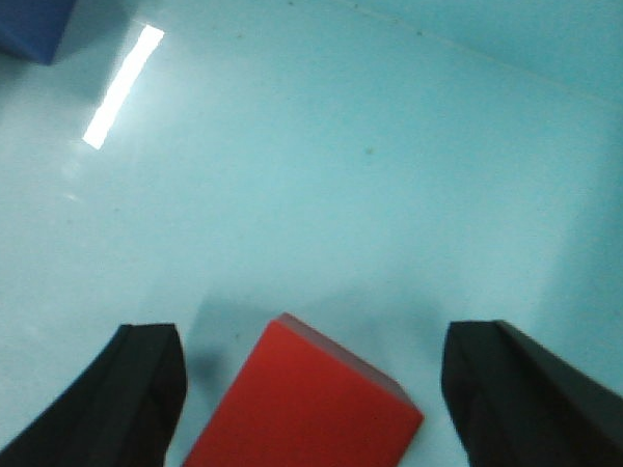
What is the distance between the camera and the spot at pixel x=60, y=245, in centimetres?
14.7 cm
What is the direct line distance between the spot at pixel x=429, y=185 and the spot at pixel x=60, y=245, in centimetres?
10.7 cm
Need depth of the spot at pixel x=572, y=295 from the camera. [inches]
5.6 in
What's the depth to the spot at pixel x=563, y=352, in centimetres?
14.4 cm
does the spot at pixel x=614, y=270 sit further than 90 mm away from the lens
yes
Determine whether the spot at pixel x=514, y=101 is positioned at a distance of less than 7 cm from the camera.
no
